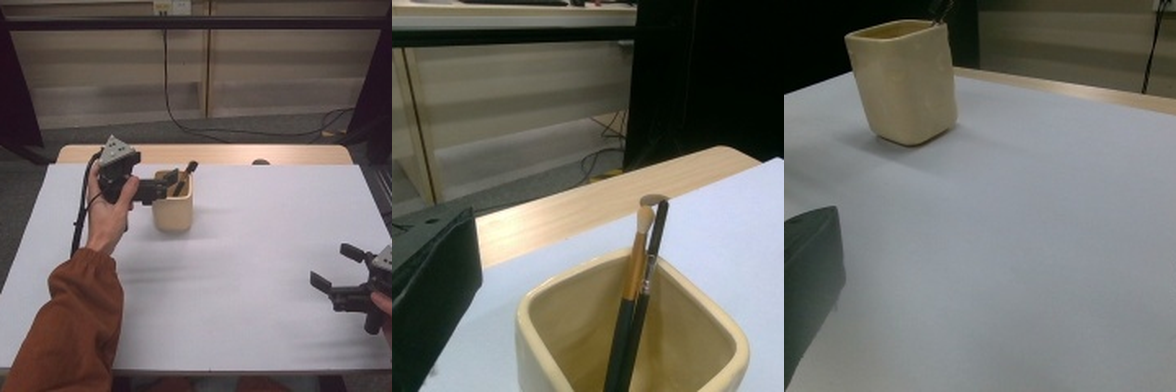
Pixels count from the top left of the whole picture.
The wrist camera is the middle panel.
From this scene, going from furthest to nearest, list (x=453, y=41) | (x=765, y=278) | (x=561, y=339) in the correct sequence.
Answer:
(x=453, y=41)
(x=765, y=278)
(x=561, y=339)

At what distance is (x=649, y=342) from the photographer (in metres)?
0.209

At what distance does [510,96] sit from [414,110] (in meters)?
0.360

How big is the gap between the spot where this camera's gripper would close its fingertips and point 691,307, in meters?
0.082

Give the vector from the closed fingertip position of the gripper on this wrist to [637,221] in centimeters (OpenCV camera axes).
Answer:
(0.9, 0.7, 7.3)

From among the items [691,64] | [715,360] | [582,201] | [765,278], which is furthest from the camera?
[691,64]

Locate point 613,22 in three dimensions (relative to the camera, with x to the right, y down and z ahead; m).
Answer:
(0.107, -0.725, 1.463)

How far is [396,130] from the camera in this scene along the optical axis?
1.238 meters

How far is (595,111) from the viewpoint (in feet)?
5.725

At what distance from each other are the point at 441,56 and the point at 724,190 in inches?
43.94

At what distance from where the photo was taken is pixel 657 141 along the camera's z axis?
149.7 cm

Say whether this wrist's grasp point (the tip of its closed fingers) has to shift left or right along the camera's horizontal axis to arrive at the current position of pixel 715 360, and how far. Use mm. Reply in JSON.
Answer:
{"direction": "right", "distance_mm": 42}

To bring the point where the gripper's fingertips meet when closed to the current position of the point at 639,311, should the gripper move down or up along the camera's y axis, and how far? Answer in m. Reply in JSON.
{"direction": "down", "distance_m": 0.052}

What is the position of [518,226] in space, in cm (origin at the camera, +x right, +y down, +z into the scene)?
(-7.7, 3.4, 40.4)

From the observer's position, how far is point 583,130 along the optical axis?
2072mm

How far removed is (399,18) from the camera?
1.053 metres

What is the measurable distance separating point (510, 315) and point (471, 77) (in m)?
1.212

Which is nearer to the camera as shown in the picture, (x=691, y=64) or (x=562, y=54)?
(x=691, y=64)

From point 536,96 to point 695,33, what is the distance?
0.678 metres

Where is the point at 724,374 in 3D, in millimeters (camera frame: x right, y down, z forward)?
(53, 70, 134)

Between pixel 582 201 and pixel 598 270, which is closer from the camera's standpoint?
pixel 598 270

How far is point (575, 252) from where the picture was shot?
0.342 metres

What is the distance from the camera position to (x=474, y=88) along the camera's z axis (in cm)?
133.6

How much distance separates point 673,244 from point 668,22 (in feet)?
3.685

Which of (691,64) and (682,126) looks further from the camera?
(682,126)

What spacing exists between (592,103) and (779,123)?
0.887 metres

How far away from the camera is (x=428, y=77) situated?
4.022 feet
